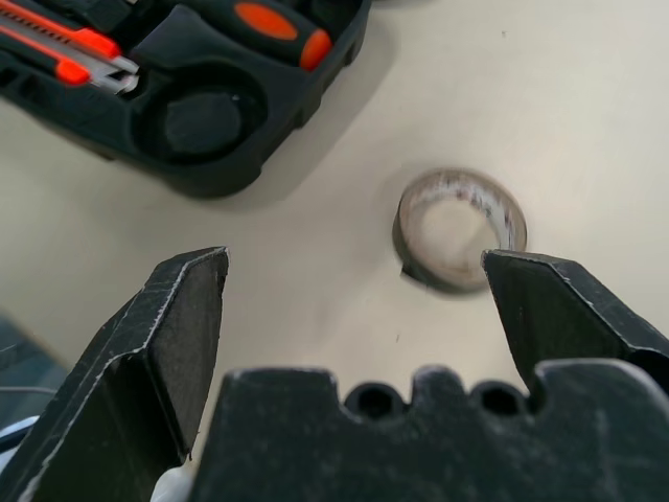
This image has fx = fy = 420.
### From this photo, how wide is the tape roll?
About 5.5 centimetres

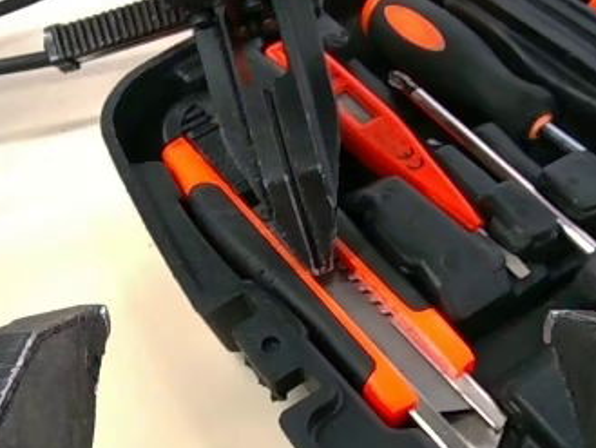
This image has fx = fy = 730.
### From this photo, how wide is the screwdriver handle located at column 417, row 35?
About 2.4 centimetres

